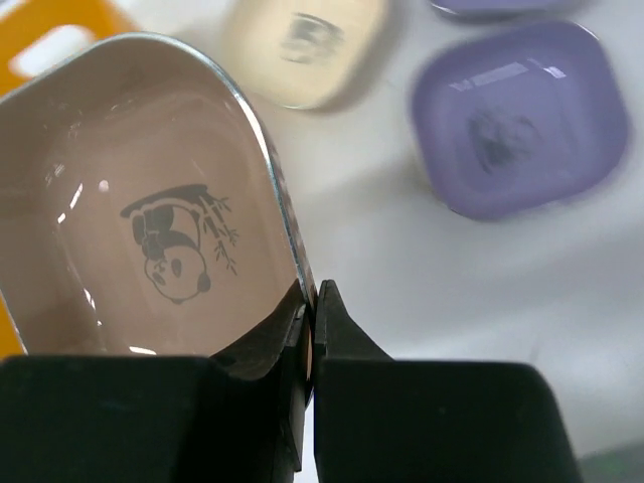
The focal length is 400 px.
(1) i need the depth for the brown rounded-square plate @ 151,231
Solution: about 0.178m
(2) how far is the spot at 237,17 from the brown rounded-square plate @ 151,231 in real life
Solution: about 0.321m
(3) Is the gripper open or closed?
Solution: The gripper is closed, pinching the rim of a dish.
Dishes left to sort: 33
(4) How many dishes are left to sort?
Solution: There are 33 dishes left to sort.
(5) What distance is there between the spot at 146,134 and the spot at 24,246?
Solution: about 0.078m
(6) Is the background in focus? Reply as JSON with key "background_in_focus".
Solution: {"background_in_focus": false}
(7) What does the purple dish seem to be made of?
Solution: Shiny plastic or glazed ceramic
